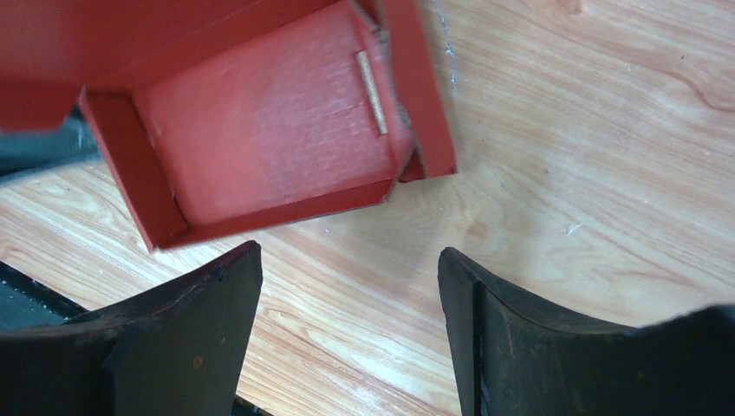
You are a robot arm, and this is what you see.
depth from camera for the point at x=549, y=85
Around 13.8cm.
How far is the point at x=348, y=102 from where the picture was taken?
It's roughly 15.9cm from the lens.
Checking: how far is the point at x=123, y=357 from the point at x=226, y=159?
Close to 13.1cm.
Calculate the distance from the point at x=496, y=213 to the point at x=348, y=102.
Roughly 7.9cm.
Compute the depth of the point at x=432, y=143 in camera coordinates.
About 14.9cm.
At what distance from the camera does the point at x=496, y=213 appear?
That's 15.8cm.
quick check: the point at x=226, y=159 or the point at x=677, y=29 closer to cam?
The point at x=677, y=29 is closer to the camera.
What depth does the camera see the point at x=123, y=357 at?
Around 6.5cm.
